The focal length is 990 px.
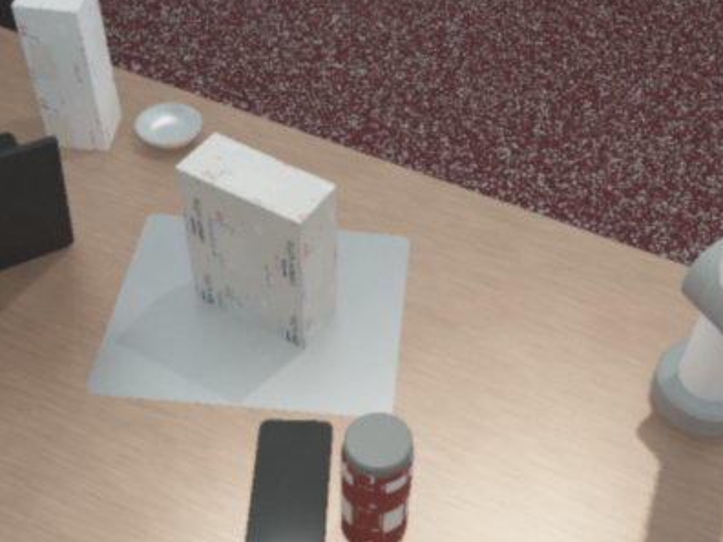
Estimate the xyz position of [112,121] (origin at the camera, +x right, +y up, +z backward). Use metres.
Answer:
(-0.311, 0.189, -1.294)

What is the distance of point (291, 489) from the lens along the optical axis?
0.951 meters

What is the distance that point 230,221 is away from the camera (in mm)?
994

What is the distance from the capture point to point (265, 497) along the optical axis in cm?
94.6

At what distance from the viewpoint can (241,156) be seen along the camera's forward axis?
99.8 cm

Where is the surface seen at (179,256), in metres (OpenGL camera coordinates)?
(-0.205, 0.017, -1.165)

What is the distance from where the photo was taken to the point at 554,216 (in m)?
2.176

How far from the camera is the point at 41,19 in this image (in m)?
1.150

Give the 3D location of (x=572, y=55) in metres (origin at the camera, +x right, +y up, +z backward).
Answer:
(0.559, 0.571, -2.594)

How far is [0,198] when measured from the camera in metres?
1.030

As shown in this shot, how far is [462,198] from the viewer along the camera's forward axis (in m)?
1.242

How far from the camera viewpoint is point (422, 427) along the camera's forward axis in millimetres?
1009
